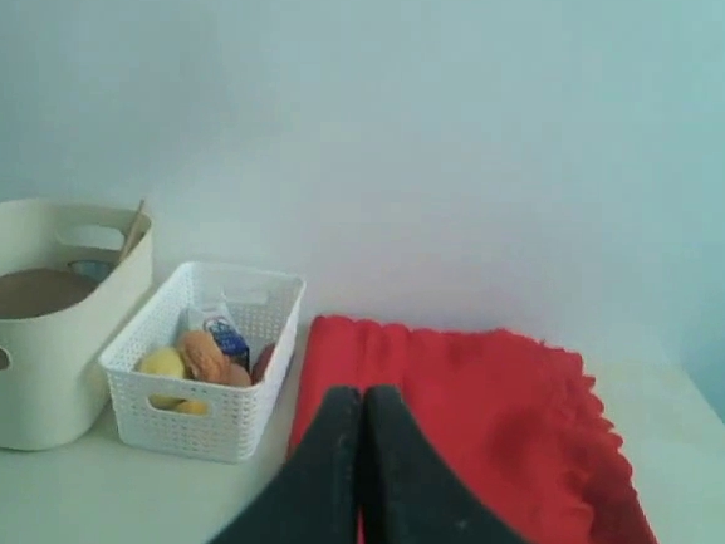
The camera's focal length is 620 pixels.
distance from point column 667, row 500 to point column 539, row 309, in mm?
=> 251
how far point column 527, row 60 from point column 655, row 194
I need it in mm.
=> 210
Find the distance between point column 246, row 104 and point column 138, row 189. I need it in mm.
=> 165
